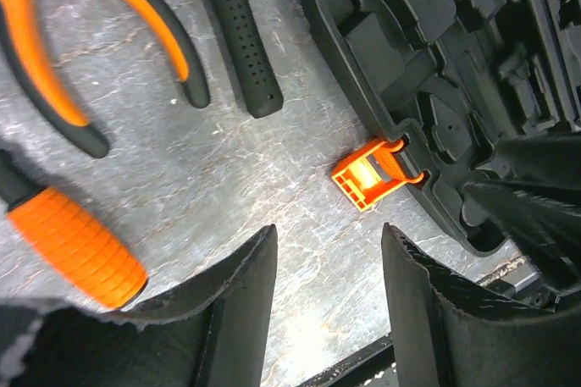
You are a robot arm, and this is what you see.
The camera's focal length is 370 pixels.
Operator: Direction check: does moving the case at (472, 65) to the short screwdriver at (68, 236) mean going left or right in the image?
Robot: left
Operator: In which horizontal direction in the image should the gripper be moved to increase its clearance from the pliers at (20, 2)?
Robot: right
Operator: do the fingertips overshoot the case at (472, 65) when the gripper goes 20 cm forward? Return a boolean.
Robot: True
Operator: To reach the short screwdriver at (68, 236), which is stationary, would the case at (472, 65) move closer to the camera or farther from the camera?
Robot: closer
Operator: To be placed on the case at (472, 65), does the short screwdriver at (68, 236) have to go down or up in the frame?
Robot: up
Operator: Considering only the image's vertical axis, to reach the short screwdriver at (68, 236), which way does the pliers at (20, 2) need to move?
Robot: down
